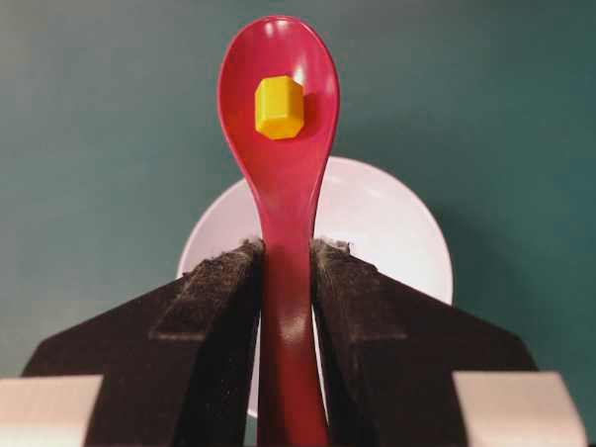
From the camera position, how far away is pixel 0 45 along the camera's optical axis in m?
0.544

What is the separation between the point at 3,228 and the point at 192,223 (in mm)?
147

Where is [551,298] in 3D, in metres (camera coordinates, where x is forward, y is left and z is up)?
(0.393, -0.155, -0.046)

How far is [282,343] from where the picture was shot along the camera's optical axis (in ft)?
0.511

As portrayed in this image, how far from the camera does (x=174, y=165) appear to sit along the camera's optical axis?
47.3cm

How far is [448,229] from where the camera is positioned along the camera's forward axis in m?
0.421

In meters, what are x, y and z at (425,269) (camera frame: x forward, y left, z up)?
(0.361, -0.072, -0.026)

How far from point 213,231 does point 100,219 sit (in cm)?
12.4

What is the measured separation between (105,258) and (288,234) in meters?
0.321

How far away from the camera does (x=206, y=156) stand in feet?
1.547

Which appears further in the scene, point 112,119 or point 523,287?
point 112,119

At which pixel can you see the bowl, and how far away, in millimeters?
(399, 231), 379 millimeters

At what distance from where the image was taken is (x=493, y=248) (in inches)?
16.18

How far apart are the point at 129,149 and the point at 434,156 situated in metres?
0.225

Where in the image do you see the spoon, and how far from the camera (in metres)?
(284,173), 0.172 metres

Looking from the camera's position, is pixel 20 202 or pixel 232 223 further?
pixel 20 202

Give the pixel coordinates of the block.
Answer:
(279, 107)

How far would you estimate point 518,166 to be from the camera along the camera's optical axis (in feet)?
1.404

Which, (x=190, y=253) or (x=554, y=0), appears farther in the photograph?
(x=554, y=0)

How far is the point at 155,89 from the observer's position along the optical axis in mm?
501
